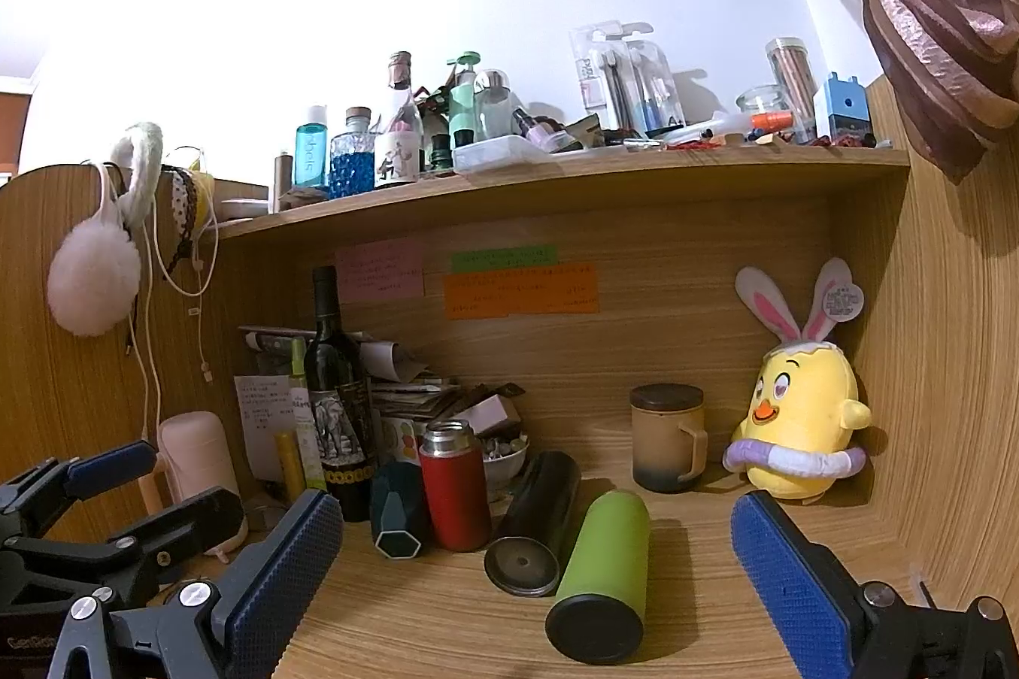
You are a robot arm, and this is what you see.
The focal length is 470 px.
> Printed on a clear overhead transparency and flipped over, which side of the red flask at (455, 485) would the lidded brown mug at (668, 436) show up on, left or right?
left
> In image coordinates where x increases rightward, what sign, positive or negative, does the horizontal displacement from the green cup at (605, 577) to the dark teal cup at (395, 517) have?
negative
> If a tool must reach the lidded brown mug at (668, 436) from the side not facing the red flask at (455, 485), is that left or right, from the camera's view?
right
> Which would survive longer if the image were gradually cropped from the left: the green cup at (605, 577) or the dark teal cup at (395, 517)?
the green cup
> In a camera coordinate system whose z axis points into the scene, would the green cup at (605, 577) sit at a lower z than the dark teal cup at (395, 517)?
yes
